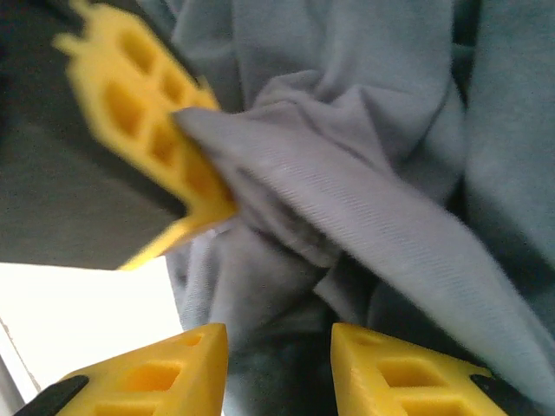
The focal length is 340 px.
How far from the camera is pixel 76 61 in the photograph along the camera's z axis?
60 millimetres

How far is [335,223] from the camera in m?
0.071

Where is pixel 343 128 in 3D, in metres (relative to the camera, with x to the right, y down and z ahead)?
(0.020, -0.025, 0.102)

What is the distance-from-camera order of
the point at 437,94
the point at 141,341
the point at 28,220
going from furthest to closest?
the point at 141,341
the point at 437,94
the point at 28,220

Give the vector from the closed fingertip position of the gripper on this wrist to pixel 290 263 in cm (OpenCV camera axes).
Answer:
(0.3, -2.0, 0.7)

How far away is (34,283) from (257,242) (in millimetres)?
179

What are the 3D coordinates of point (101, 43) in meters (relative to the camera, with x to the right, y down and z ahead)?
(-0.034, -0.033, 0.066)

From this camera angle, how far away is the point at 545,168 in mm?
110

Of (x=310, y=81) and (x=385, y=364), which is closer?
(x=385, y=364)

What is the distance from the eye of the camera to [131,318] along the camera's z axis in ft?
0.621

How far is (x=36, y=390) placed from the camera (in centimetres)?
19.3

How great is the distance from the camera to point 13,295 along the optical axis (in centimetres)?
20.5

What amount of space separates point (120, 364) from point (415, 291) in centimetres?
6.1

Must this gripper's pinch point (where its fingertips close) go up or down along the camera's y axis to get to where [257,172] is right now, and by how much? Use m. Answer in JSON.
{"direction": "up", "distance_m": 0.044}

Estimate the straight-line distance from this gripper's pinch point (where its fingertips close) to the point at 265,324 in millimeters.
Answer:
19

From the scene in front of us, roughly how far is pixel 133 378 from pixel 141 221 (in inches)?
1.25

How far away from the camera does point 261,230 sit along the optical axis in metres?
0.097

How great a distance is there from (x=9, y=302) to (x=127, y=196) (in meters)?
0.204

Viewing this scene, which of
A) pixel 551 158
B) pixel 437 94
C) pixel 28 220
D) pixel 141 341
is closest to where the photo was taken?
pixel 28 220

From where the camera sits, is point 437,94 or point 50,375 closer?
point 437,94

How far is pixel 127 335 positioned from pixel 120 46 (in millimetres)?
165

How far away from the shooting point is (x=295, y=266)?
0.330ft

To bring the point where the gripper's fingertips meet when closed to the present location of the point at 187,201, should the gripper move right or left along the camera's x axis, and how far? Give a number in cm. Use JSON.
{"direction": "left", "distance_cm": 2.1}

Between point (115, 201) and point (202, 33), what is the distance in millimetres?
134

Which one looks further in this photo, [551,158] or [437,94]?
[437,94]

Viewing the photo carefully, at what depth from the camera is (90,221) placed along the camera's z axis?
69mm

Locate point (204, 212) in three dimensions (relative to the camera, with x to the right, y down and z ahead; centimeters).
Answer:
(-1.7, 0.0, 8.1)
